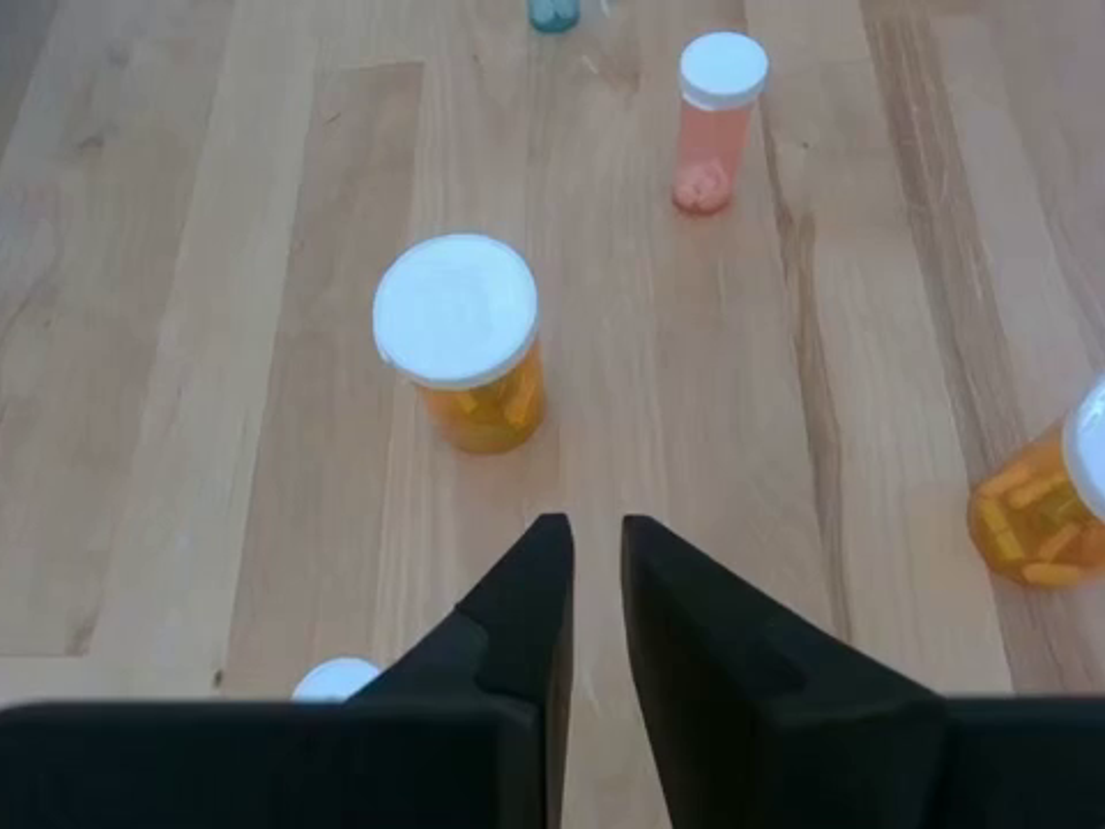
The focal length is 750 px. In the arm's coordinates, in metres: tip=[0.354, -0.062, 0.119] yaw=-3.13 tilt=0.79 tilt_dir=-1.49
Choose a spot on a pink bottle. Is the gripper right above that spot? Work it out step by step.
Pink bottle: pixel (721, 65)
Spot straight below the gripper: (598, 665)
Offset right in the image ~ 0.044 m
Offset up in the image ~ 0.166 m
Image right, in the arm's axes = (cos(yaw), sin(yaw)) = (cos(-3.13), sin(-3.13)) = (-1.000, -0.012)
Image up, in the arm's axes = (-sin(yaw), cos(yaw)) = (0.012, -1.000)
Move = offset right * image right + offset up * image up = 0.044 * (-1.000, -0.012) + 0.166 * (0.012, -1.000) = (-0.042, -0.167) m
Goal = tip + move = (0.354, -0.062) + (-0.042, -0.167) = (0.312, -0.229) m
Distance to move = sqrt((-0.042)**2 + (-0.167)**2) = 0.172 m
Lined up (within 0.02 m)? 0.172 >= 0.02, so no
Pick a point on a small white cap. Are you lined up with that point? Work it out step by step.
Small white cap: pixel (456, 307)
Spot straight below the gripper: (598, 665)
Offset right in the image ~ -0.034 m
Offset up in the image ~ 0.082 m
Image right, in the arm's axes = (cos(yaw), sin(yaw)) = (cos(-3.13), sin(-3.13)) = (-1.000, -0.012)
Image up, in the arm's axes = (-sin(yaw), cos(yaw)) = (0.012, -1.000)
Move = offset right * image right + offset up * image up = -0.034 * (-1.000, -0.012) + 0.082 * (0.012, -1.000) = (0.035, -0.082) m
Goal = tip + move = (0.354, -0.062) + (0.035, -0.082) = (0.389, -0.144) m
Distance to move = sqrt(0.035**2 + (-0.082)**2) = 0.089 m
Lined up (within 0.02 m)? 0.089 >= 0.02, so no
